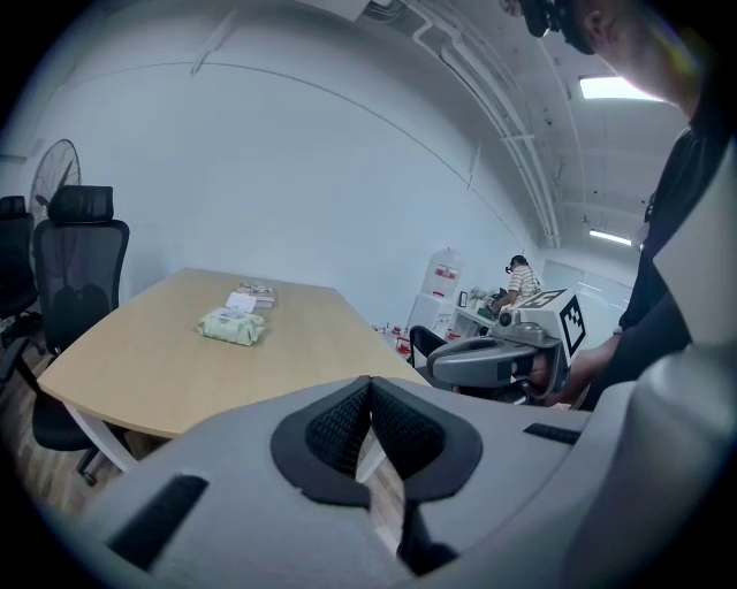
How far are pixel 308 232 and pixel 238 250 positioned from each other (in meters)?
0.452

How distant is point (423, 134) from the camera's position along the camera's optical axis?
48.19 inches

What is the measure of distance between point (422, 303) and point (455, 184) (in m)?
1.312

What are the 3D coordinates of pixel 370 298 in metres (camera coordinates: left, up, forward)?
(-0.009, -0.059, 1.462)

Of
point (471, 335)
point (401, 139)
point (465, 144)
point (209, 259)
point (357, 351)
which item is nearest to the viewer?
point (357, 351)

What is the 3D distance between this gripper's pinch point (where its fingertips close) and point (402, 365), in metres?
0.503

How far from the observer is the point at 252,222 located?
902 millimetres

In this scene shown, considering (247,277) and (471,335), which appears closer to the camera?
(247,277)

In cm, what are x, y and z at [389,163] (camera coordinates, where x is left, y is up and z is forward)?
(-16.3, 100.9, 118.7)

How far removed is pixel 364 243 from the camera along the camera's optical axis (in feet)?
4.234

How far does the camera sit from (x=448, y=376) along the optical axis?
0.147 meters

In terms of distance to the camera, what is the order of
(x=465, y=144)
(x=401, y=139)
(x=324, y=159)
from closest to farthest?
(x=324, y=159)
(x=401, y=139)
(x=465, y=144)

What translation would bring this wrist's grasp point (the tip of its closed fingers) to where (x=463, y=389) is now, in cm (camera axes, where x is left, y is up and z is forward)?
(-10.2, -6.1, 6.2)

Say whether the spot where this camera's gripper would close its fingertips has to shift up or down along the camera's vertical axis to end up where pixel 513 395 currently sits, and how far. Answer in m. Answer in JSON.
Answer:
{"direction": "down", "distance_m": 0.062}

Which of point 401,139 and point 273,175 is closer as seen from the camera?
point 273,175

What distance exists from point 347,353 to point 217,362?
1.211ft

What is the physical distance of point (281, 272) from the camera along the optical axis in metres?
1.071

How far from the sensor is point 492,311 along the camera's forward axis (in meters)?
1.792

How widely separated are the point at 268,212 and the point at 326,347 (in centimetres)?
91.0

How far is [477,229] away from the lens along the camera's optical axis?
1.927 metres

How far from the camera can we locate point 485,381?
0.136 meters

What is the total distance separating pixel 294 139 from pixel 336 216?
59.2cm

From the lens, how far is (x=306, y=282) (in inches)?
46.22

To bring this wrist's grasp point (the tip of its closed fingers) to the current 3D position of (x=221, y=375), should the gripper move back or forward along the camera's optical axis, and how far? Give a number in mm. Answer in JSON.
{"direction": "forward", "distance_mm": 185}

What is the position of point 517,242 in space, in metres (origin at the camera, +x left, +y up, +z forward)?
(-2.869, 0.959, 2.696)

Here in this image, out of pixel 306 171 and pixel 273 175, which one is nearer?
pixel 273 175

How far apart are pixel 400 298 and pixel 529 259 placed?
13.236 feet
